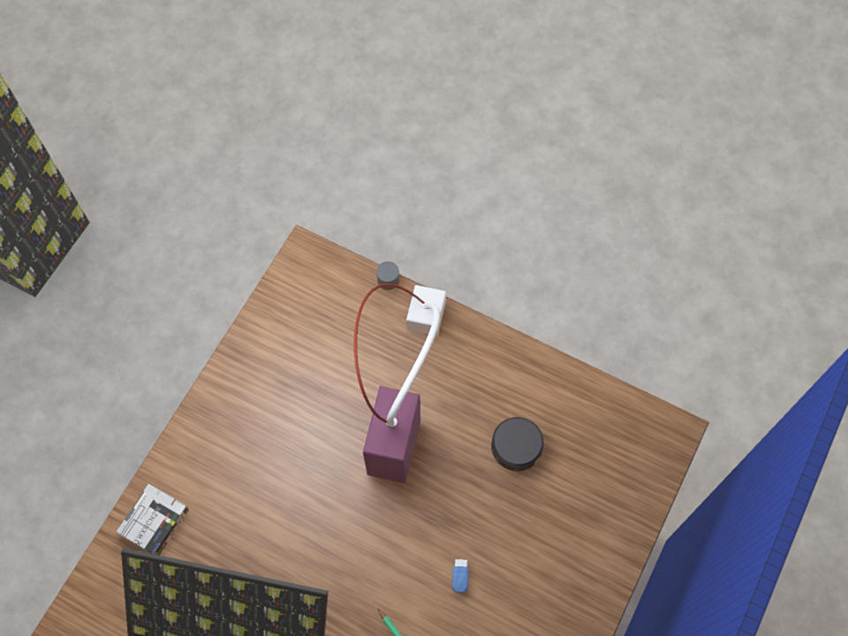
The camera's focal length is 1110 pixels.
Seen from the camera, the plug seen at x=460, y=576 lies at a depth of 1.7 metres.
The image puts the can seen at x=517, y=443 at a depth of 1.8 metres.
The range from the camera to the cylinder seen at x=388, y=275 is 1.9 metres.
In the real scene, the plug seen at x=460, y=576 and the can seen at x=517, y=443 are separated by 0.2 metres, point to point.
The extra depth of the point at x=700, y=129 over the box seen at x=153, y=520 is 1.3 metres.
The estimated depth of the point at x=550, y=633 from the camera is 1.7 metres.
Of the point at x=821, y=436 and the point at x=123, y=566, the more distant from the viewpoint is the point at x=123, y=566.
